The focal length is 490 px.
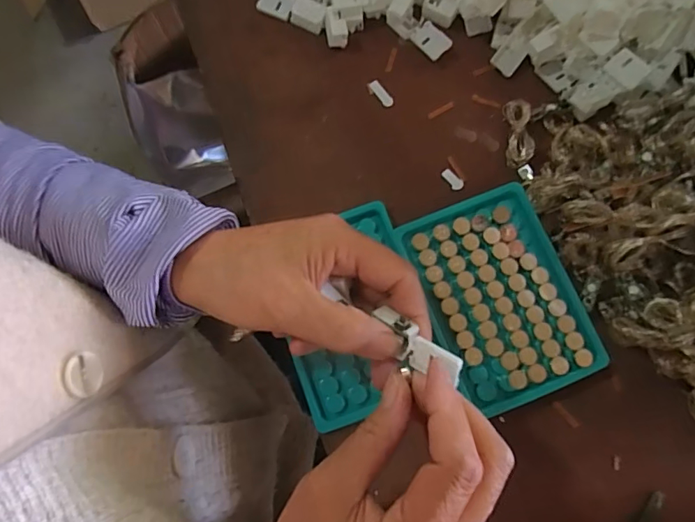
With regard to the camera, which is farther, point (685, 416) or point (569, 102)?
point (569, 102)

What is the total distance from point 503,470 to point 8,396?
214mm

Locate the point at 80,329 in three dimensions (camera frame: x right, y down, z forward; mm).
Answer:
(-136, 35, 251)

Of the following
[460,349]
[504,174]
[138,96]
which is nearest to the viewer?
[460,349]

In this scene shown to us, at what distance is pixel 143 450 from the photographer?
10.92 inches

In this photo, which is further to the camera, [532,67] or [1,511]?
[532,67]

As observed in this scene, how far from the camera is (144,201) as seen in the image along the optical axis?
0.266m

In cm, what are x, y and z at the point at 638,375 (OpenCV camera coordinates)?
(19.4, 7.7, 32.7)

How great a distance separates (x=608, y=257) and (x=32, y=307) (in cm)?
32.5

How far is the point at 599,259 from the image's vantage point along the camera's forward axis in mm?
313

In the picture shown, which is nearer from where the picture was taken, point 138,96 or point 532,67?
point 532,67

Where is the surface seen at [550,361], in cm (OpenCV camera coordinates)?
(12.7, 6.3, 30.7)

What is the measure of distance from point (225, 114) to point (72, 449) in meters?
0.237

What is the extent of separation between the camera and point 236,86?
1.200ft

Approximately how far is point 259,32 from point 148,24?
62.2 cm

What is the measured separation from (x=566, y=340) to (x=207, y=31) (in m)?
0.343

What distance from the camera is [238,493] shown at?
1.121 ft

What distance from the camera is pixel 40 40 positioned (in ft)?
4.227

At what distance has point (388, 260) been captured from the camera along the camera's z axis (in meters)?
0.253

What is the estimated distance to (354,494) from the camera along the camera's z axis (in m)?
0.217

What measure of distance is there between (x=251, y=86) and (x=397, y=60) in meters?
0.113

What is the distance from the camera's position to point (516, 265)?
1.048 ft

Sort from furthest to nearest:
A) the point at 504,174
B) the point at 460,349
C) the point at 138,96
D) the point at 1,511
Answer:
the point at 138,96 > the point at 504,174 > the point at 460,349 > the point at 1,511
